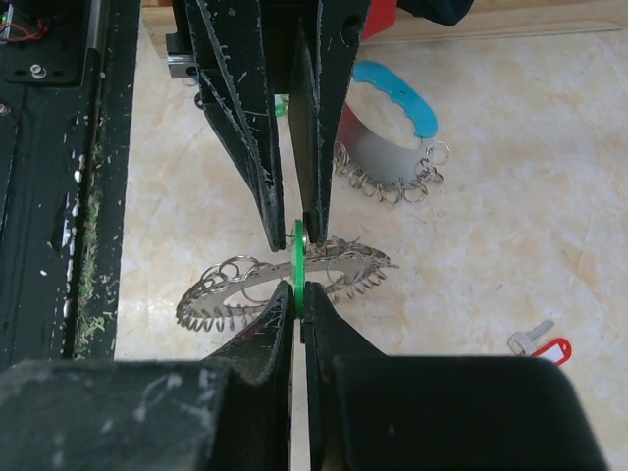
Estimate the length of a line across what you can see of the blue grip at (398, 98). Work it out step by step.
Physical size ≈ 11.5 cm
Edges: (360, 62), (435, 133)
Size in pixels = √((435 − 360)² + (133 − 62)²) = 103 px
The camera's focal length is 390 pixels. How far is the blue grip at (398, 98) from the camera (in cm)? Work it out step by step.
Depth = focal length × physical size / size in pixels = 390 × 11.5 / 103 = 43.5 cm
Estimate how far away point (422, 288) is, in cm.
36.8
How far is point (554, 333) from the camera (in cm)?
36.9
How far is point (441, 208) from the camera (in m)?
0.392
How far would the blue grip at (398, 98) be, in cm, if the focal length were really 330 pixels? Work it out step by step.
Depth = focal length × physical size / size in pixels = 330 × 11.5 / 103 = 36.8 cm
